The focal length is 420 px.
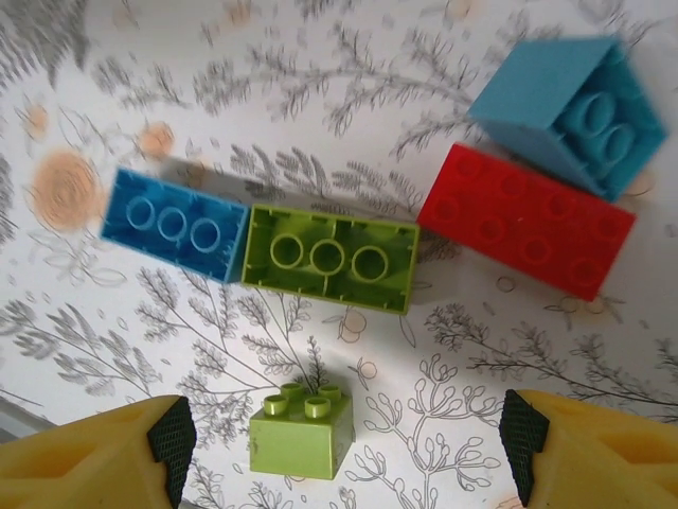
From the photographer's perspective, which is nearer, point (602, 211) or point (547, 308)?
point (602, 211)

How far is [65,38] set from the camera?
20.8cm

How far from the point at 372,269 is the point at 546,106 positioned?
0.251ft

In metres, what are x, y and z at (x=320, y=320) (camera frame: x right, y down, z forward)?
(-0.009, 0.028, 0.174)

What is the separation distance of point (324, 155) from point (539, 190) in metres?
0.085

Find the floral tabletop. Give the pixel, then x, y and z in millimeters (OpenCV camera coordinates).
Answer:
(445, 350), at (41, 38, 162)

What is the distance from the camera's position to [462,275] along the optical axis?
161mm

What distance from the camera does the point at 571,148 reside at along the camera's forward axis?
13.7 cm

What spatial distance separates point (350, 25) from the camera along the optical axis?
17.3 cm

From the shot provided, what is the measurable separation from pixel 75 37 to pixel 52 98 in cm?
3.3

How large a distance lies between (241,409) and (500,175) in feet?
0.471

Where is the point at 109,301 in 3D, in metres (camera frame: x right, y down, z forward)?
(-0.113, 0.023, 0.200)

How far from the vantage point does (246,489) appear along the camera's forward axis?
0.595 ft

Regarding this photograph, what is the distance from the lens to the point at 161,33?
195mm

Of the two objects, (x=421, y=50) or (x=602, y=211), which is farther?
(x=421, y=50)

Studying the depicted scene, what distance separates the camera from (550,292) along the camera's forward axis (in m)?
0.153

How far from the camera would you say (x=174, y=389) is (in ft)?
0.625

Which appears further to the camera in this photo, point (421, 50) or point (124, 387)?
point (124, 387)

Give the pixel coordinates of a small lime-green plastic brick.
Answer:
(302, 437)
